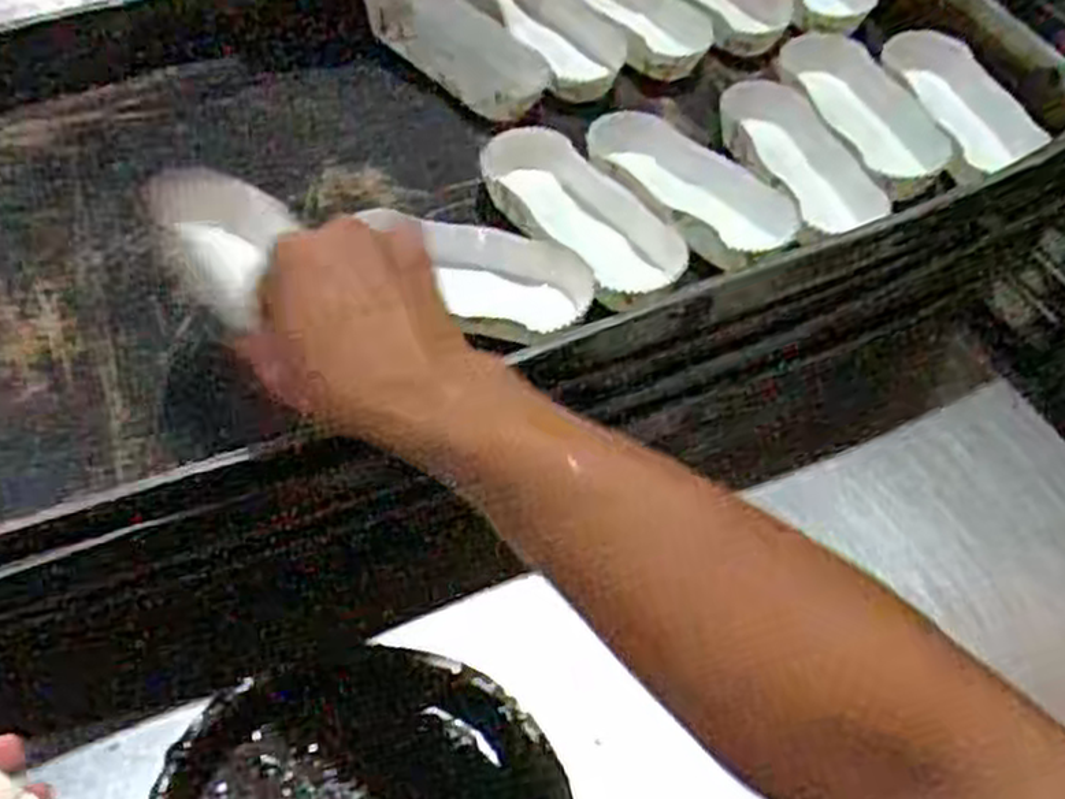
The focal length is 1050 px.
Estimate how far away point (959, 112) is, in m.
0.733
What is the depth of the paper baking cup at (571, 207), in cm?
64.6
